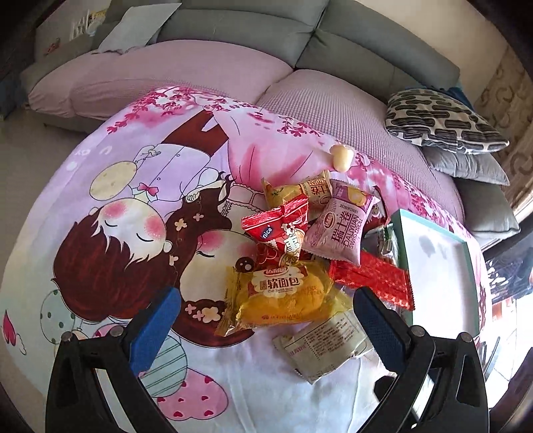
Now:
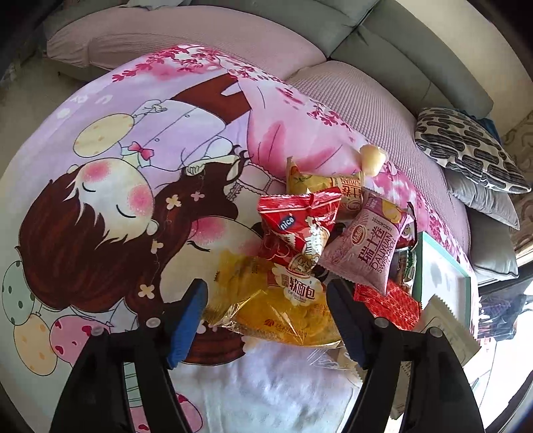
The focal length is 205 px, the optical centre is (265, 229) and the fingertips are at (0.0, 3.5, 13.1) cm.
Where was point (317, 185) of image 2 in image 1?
[289, 193]
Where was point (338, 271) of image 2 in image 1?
[318, 253]
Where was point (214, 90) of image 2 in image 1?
[195, 128]
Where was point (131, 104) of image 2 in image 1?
[130, 151]
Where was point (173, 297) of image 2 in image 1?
[190, 297]
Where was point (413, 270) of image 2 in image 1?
[392, 244]
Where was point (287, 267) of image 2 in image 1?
[275, 267]
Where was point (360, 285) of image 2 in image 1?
[337, 261]
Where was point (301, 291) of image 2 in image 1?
[284, 283]
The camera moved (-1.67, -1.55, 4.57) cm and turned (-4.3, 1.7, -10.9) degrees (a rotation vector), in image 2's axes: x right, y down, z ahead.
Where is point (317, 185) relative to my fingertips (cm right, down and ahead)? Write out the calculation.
Match in image 1: (289, 193)
Lens distortion: small
Without the rotation = (289, 193) rotated by (4.3, -1.7, 10.9) degrees = (291, 182)
Disparity in x = 291 − 317 = -26 px
Pixels from centre = 291 − 265 = 26 px
Depth = (focal length × move right − pixels from centre × move ahead) ÷ disparity = (205 × (-1.67) − 26 × 4.57) ÷ (-26) = (-342.35 − 118.82) ÷ (-26) = -461.17 ÷ (-26) = 17.7 cm
Right of the camera ≈ 4.6 cm
Down from the camera ≈ -4.0 cm
From the fingertips = (right, down, depth) − fingertips = (4.6, -4.0, 17.7) − (0.0, 3.5, 13.1) = (4.6, -7.5, 4.6) cm
If I closed now, would that point be between the fingertips? no
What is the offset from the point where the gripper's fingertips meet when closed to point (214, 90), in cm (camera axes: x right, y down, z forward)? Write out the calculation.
Match in image 1: (195, 128)
Lens distortion: too large to triangulate
Estimated depth ≈ 21.0 cm
Right of the camera ≈ -6.5 cm
Down from the camera ≈ -17.5 cm
From the fingertips = (right, down, depth) − fingertips = (-6.5, -17.5, 21.0) − (0.0, 3.5, 13.1) = (-6.5, -21.0, 7.9) cm
If I closed now, would that point be between the fingertips? no
